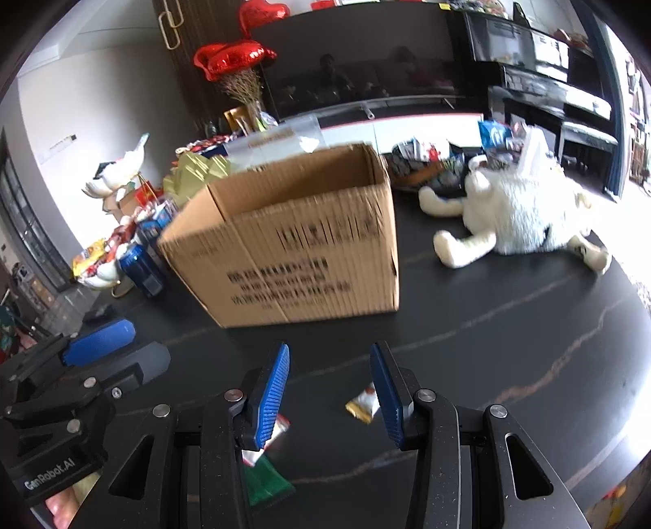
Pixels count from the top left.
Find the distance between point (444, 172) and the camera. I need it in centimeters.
It's roughly 38.7 cm from the lens.
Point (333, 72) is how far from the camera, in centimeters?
Looks like 113.3 cm.
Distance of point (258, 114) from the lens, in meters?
Estimated at 1.253 m.
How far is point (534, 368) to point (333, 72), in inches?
About 65.6 in, straight-line.
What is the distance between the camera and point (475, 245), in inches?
Roughly 11.1 in.
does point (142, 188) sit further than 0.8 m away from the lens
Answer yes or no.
Yes.
